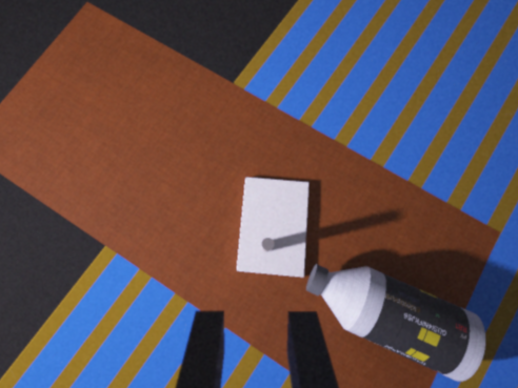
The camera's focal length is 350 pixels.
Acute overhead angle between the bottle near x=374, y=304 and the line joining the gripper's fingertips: 23°
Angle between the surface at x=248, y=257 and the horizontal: 0°
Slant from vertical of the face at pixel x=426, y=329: 89°
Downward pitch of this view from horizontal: 79°
